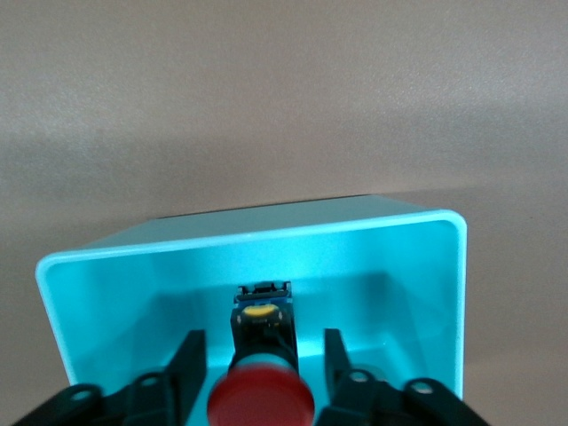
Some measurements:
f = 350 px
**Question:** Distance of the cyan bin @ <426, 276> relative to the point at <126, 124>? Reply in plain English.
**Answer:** About 0.154 m.

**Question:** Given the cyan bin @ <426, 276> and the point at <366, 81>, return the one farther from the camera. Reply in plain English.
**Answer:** The point at <366, 81> is farther.

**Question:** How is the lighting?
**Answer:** The lighting is uneven, with a bright patch and soft shadows inside the bin and duller tones on the surface around it.

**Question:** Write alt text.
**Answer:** A black gripper reaches toward an object with a rounded red cap in front of an open cyan bin.

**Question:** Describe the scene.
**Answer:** An open cyan bin sits against a plain beige-grey surface. In front of its opening is a black object with a rounded red end and a small yellow patch. Two black gripper fingers come in from the bottom edge on either side of it.

